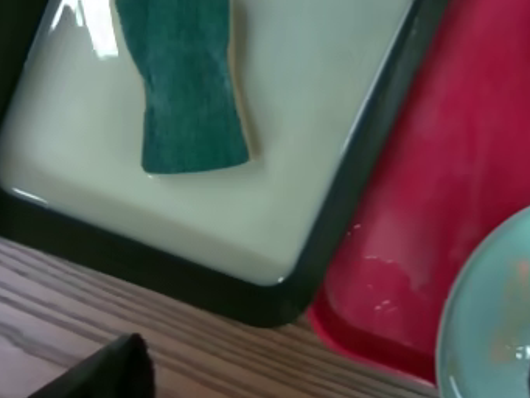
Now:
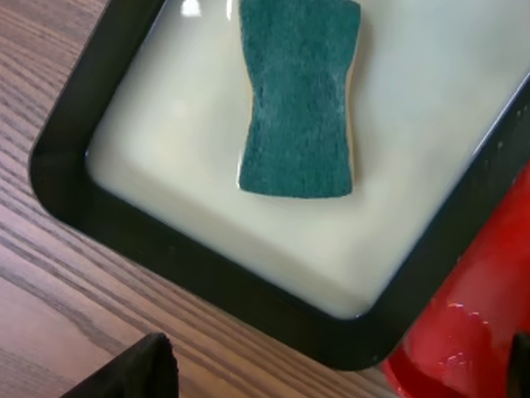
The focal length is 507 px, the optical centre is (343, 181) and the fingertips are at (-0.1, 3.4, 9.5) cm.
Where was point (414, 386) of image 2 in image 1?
[345, 339]
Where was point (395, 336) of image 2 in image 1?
[313, 289]
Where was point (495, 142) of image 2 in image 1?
[376, 97]
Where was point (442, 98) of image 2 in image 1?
[322, 66]
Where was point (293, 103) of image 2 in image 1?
[181, 85]
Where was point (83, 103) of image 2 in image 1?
out of view
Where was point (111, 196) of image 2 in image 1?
[20, 200]
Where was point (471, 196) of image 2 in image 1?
[364, 149]
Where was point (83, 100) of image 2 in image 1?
out of view
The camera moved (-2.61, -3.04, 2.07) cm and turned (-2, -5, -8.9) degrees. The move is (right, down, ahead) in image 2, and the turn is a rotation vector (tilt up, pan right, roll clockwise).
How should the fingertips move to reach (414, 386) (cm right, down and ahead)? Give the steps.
In image 1: (345, 339)
Lens distortion: small
Corrected for the turn = (345, 339) rotated by (2, 5, 8.9) degrees = (366, 322)
Disparity in y = 322 - 386 = -64 px
Pixels from centre = 322 - 181 = 141 px
Depth = (focal length * move down - pixels from centre * move ahead) / disparity = (507 * (-3.04) - 141 * 2.07) / (-64) = (-1541.28 - 291.87) / (-64) = -1833.15 / (-64) = 28.6 cm
Right of the camera = (x - centre x) * depth / focal length = (414 - 343) * 28.6 / 507 = 4.0 cm
Down from the camera = (y - centre y) * depth / focal length = (386 - 181) * 28.6 / 507 = 11.6 cm
From the fingertips = (right, down, depth) - fingertips = (4.0, 11.6, 28.6) - (-0.1, 3.4, 9.5) = (4.1, 8.2, 19.1) cm
Would closing now pinch that exact spot? no
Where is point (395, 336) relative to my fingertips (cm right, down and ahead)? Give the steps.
In image 1: (313, 289)
Lens distortion: small
Corrected for the turn = (313, 289) rotated by (2, 5, 8.9) degrees = (342, 268)
Disparity in y = 268 - 336 = -68 px
Pixels from centre = 268 - 181 = 87 px
Depth = (focal length * move down - pixels from centre * move ahead) / disparity = (507 * (-3.04) - 87 * 2.07) / (-68) = (-1541.28 - 180.09) / (-68) = -1721.37 / (-68) = 25.3 cm
Right of the camera = (x - centre x) * depth / focal length = (395 - 343) * 25.3 / 507 = 2.6 cm
Down from the camera = (y - centre y) * depth / focal length = (336 - 181) * 25.3 / 507 = 7.7 cm
From the fingertips = (right, down, depth) - fingertips = (2.6, 7.7, 25.3) - (-0.1, 3.4, 9.5) = (2.7, 4.3, 15.8) cm
Would closing now pinch that exact spot? no
